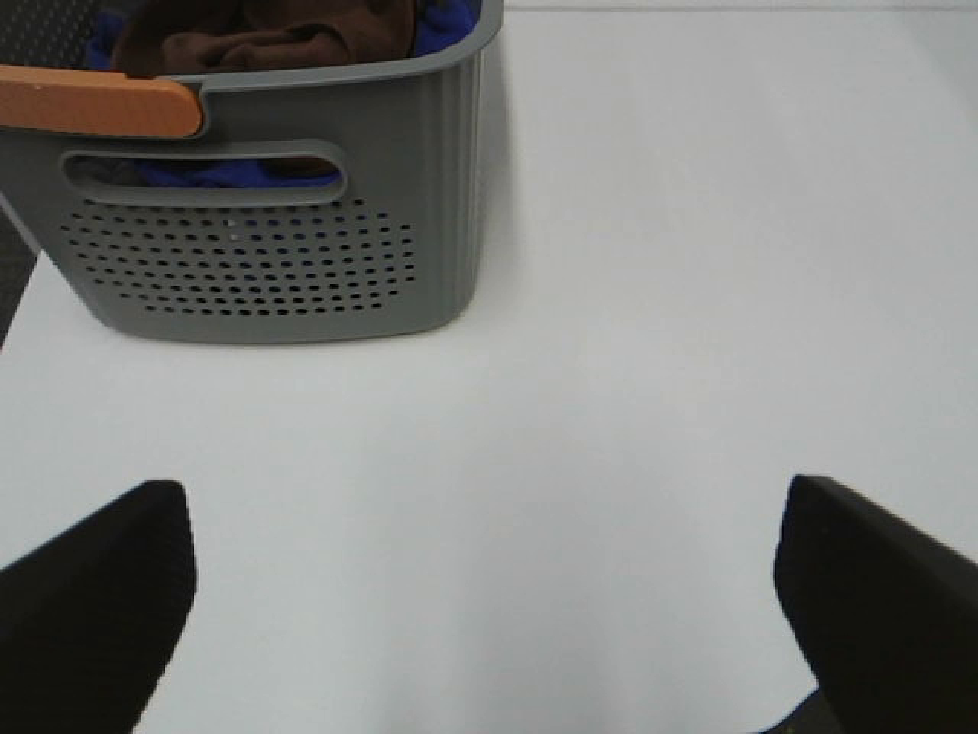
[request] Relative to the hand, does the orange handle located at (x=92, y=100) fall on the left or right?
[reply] Left
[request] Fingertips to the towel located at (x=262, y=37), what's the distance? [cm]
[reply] 37.8 centimeters
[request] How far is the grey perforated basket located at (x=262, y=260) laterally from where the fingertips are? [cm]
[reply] Left by 11.0 centimeters
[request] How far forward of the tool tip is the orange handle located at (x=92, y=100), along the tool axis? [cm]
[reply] 20.1 centimeters
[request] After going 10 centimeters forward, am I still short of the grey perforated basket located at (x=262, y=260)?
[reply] Yes
